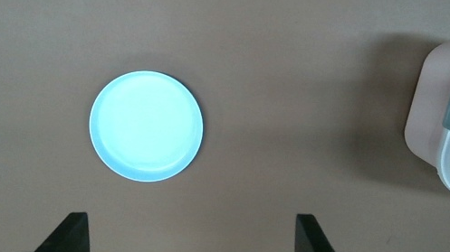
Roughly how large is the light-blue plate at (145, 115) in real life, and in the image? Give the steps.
Actual span ~ 18.6 cm
Edges: (90, 126), (202, 126)
Span in the image = 202 - 90 = 112 px
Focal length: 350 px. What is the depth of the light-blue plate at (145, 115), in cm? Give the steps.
Distance from the camera = focal length * actual span / span in the image = 350 * 18.6 / 112 = 58.1 cm
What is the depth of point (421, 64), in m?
0.58
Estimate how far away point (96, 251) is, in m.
0.63
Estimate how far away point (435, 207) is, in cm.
61.5
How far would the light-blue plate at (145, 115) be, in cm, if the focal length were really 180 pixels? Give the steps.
Distance from the camera = focal length * actual span / span in the image = 180 * 18.6 / 112 = 29.9 cm
